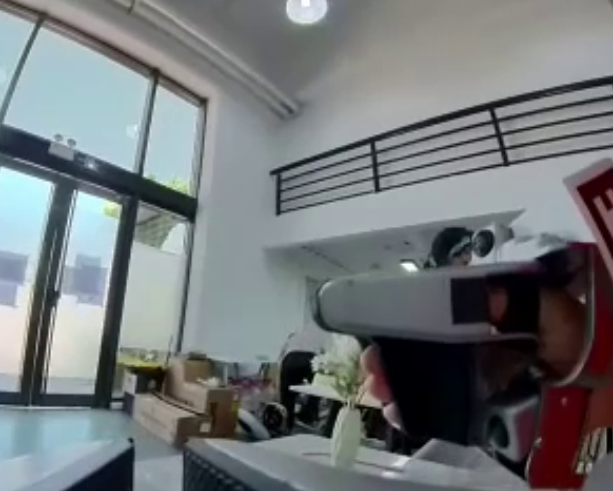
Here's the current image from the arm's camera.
(1) How far does the spot at x=110, y=296 lie from the point of view of this shot? Answer in meters. Roughly is fine. Leave out the unit.
Solution: 2.9
(2) Which is more close to camera, the spot at x=268, y=289 or the spot at x=22, y=30?
Solution: spot at x=22, y=30
(3) What's the distance to the spot at x=333, y=55 from the camera position? Answer in meters. Roughly is fine. Leave out the unit.
Solution: 5.2
(4) Please compare the spot at x=380, y=125 and the spot at x=1, y=357 and say which is nearer to the camera.
Solution: spot at x=1, y=357
(5) Please estimate how far the spot at x=22, y=30 lies from the spot at x=380, y=125. Answer in meters. Roughly is fine. Leave out the unit.
Solution: 4.6
(6) Please report the distance between the lens and the spot at x=371, y=87. Answer in meters. Roughly is fine. Leave out the unit.
Solution: 4.8
(7) Estimate, in the real 3D scene, the distance from the spot at x=110, y=296 to the spot at x=371, y=87. Answer in meters. Roughly is fine. Leave out the unit.
Solution: 4.6
